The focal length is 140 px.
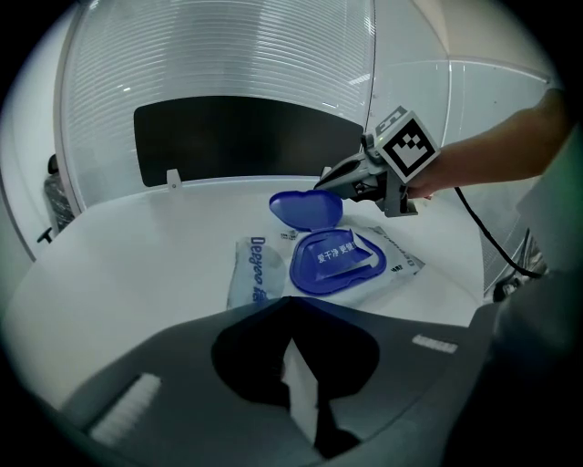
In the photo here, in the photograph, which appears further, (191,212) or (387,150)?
(191,212)

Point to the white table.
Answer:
[138,256]

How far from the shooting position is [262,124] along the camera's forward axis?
12.95 inches

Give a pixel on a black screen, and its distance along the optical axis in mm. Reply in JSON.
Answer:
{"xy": [247, 138], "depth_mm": 335}

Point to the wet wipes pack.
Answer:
(328, 260)

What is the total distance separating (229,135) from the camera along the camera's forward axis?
31.2cm

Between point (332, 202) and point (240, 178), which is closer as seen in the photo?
point (332, 202)

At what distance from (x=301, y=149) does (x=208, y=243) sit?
0.410 m

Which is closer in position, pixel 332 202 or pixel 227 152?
pixel 332 202

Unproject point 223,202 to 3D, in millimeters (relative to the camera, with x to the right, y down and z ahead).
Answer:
(-140, -60, 264)

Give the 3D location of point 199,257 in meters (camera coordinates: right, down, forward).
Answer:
(-0.108, 0.030, 0.141)

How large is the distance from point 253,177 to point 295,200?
0.275m

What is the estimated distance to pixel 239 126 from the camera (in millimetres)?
309

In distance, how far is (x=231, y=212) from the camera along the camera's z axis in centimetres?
23.2

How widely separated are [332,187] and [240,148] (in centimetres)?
30.4

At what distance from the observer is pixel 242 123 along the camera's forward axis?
0.308m

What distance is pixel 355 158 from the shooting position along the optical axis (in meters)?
0.205

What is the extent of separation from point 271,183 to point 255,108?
0.739 ft

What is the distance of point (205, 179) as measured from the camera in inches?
13.76

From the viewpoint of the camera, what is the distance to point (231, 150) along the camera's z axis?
33.9cm
